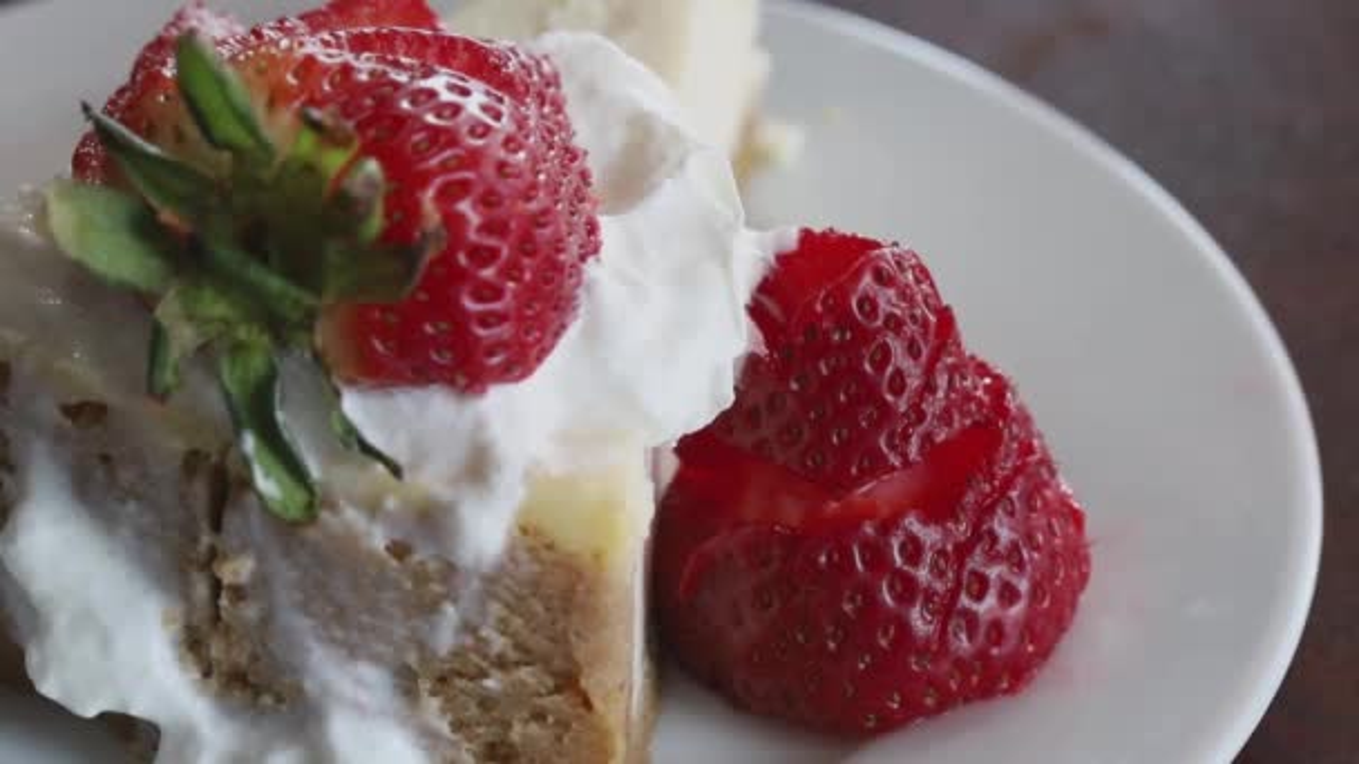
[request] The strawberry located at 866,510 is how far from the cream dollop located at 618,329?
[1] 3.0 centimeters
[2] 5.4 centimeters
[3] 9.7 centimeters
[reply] [1] 3.0 centimeters
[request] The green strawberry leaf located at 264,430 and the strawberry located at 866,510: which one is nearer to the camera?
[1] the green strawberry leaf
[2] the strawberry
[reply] [1] the green strawberry leaf
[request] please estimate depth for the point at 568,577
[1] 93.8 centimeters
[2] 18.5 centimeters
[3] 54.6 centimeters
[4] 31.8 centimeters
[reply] [2] 18.5 centimeters
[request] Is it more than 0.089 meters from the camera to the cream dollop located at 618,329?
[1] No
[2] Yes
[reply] [2] Yes
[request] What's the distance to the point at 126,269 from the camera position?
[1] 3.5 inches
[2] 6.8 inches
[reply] [2] 6.8 inches
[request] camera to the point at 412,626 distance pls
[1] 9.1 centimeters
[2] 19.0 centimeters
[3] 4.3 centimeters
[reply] [2] 19.0 centimeters
